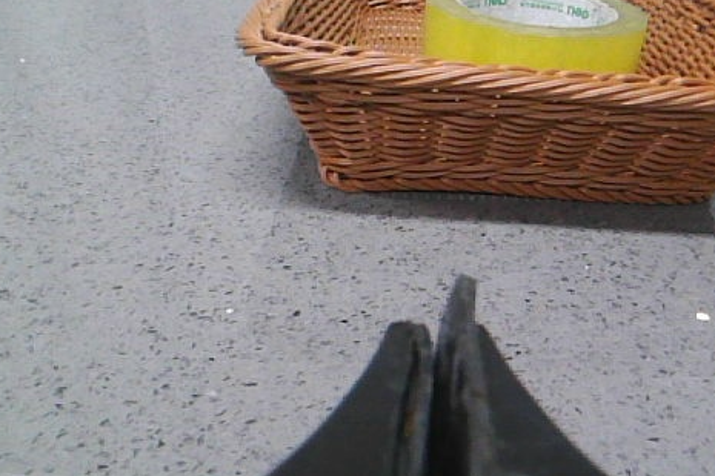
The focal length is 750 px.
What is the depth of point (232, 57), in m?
0.466
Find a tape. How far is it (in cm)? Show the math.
Position in the image: (554, 40)
Edge pixels: (424, 14), (645, 35)
Apparent span = sqrt((645 - 424)^2 + (35 - 14)^2) = 222 px
True span ≈ 10.4 cm
Depth = focal length * true span / apparent span = 750 * 10.4 / 222 = 35.1 cm
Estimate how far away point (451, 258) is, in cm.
28.0
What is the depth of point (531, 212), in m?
0.317
